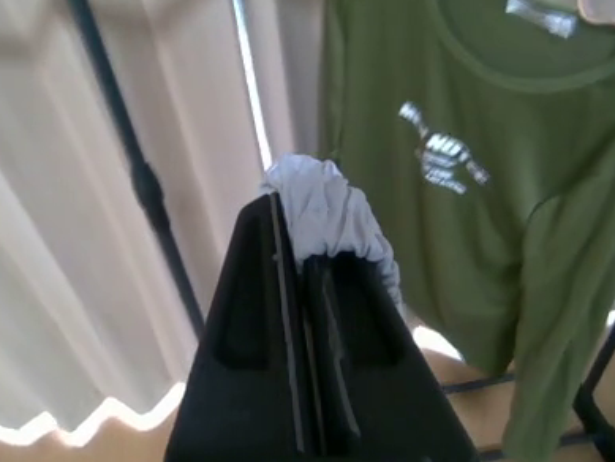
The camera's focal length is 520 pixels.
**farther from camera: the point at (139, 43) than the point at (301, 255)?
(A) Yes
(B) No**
A

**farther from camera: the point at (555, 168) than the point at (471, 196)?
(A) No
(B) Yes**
A

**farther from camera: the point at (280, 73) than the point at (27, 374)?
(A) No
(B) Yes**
A

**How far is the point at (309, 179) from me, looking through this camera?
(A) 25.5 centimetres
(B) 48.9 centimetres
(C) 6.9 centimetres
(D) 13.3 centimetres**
D

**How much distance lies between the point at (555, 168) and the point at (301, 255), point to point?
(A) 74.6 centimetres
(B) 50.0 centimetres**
B

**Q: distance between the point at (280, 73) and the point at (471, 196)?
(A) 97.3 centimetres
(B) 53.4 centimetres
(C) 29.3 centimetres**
C

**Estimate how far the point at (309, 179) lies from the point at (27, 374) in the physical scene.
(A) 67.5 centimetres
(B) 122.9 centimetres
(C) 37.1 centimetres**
B

